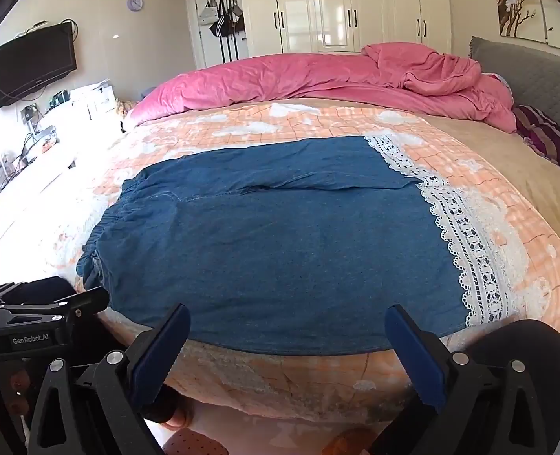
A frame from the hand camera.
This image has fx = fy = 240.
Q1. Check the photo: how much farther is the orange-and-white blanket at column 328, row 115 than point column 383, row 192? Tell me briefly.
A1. About 11.9 inches.

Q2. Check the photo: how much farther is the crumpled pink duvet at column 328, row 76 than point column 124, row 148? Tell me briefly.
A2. About 6.3 inches.

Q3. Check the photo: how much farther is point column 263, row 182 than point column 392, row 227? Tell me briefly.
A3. About 2.7 inches.

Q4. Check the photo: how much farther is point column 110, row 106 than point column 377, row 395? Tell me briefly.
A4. About 43.4 inches.

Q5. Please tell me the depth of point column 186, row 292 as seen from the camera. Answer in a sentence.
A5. That's 8.4 inches.

